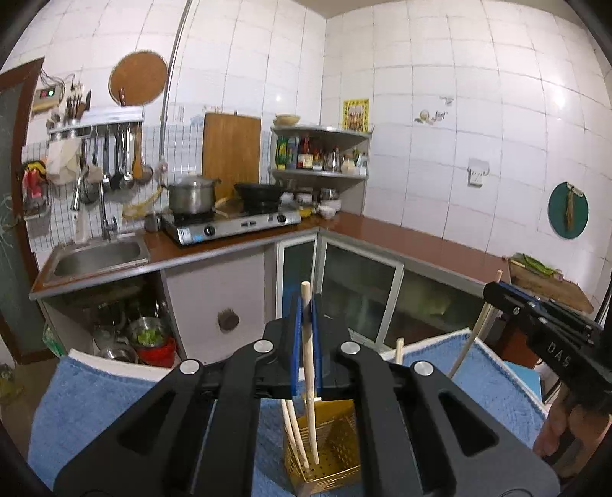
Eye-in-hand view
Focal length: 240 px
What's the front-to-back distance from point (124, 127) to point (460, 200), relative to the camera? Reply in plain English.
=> It's 429 millimetres deeper.
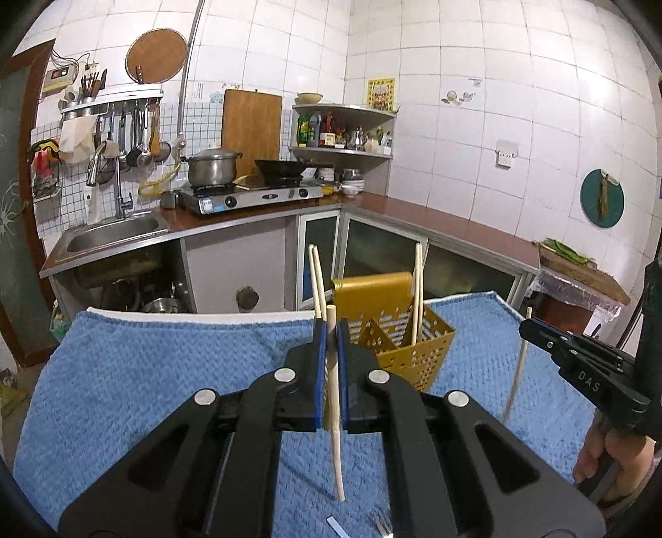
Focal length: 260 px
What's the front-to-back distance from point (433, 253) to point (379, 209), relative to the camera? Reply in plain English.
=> It's 248 millimetres deeper.
